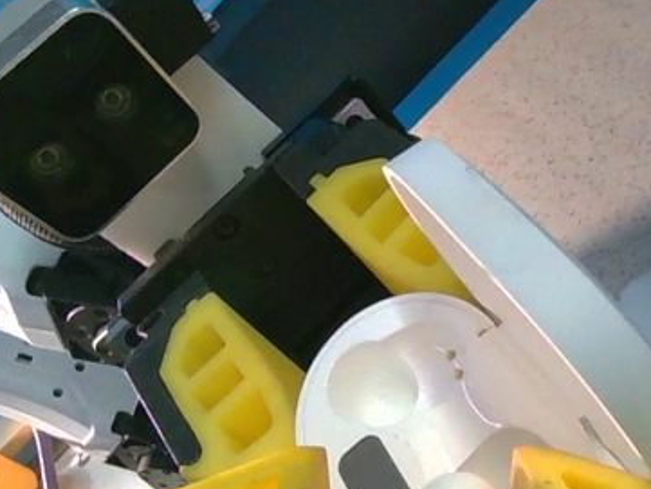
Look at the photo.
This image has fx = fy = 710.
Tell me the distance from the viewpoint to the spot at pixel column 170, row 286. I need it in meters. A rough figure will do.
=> It's 0.18 meters away.
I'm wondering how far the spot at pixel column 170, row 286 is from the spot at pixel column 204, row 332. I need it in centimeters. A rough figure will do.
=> Roughly 3 centimeters in a straight line.
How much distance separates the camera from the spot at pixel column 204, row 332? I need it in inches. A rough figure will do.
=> I'd estimate 6 inches.
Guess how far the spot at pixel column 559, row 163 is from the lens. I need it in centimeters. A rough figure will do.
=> Close to 51 centimeters.
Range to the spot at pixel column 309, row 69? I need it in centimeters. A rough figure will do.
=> Approximately 72 centimeters.
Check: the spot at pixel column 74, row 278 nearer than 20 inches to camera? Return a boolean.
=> true
